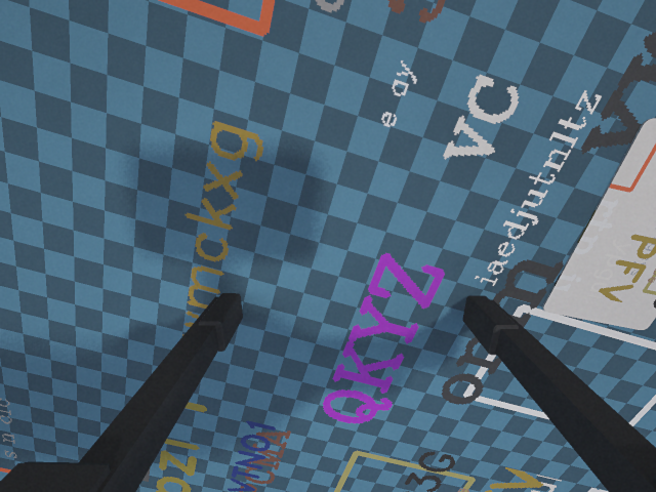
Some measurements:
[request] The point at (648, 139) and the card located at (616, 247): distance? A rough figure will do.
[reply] Looks like 4cm.
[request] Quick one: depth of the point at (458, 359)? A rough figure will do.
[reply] Estimated at 14cm.
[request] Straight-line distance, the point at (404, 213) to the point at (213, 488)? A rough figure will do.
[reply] Roughly 22cm.
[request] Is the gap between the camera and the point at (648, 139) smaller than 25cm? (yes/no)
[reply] Yes.
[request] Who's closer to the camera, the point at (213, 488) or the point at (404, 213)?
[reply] Pretty sure it's the point at (404, 213).
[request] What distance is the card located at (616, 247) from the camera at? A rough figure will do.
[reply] Close to 12cm.
